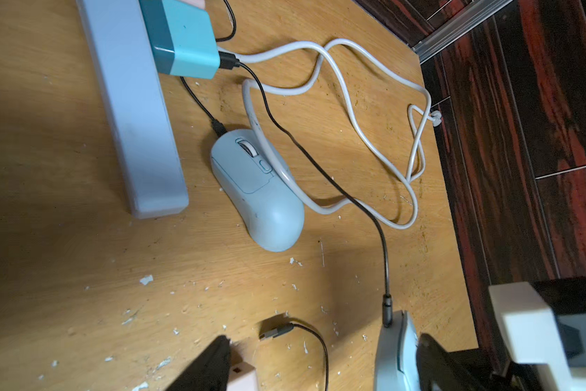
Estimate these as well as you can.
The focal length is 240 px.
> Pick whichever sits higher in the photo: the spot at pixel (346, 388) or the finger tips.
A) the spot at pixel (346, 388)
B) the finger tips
B) the finger tips
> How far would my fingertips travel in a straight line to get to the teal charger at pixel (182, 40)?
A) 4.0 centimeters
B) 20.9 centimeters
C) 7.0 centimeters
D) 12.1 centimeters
B) 20.9 centimeters
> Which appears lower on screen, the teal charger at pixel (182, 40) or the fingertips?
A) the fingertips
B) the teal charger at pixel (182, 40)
A) the fingertips
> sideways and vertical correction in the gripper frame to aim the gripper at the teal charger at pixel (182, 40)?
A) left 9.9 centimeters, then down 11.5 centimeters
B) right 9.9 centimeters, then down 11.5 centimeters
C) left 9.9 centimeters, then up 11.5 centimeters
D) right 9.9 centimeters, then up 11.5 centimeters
C) left 9.9 centimeters, then up 11.5 centimeters
